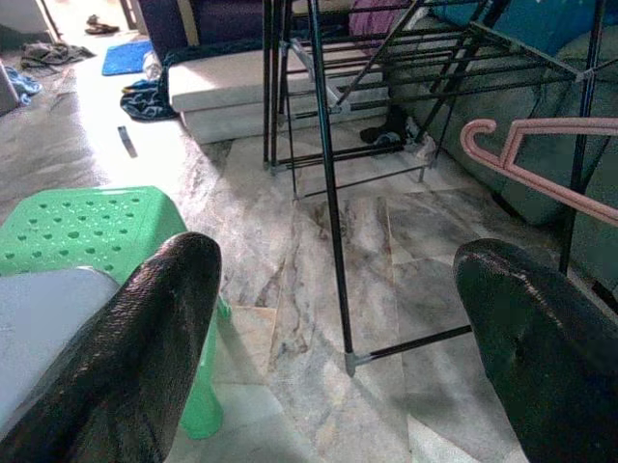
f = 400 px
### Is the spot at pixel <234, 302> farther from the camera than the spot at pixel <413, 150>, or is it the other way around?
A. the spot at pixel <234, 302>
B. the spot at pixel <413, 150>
B.

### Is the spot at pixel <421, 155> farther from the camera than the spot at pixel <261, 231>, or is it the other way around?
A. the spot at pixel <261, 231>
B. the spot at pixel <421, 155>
B.

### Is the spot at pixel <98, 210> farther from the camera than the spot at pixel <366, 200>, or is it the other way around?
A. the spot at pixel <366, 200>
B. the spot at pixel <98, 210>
A.

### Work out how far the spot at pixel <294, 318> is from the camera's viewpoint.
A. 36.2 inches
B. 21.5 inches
A.

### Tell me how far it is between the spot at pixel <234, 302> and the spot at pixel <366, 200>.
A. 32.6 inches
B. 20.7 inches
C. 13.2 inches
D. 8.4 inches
B.

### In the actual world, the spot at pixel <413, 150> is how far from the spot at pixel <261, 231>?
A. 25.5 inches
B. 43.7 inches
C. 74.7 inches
A.

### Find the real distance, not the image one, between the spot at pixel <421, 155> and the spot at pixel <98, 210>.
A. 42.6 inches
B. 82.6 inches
A.

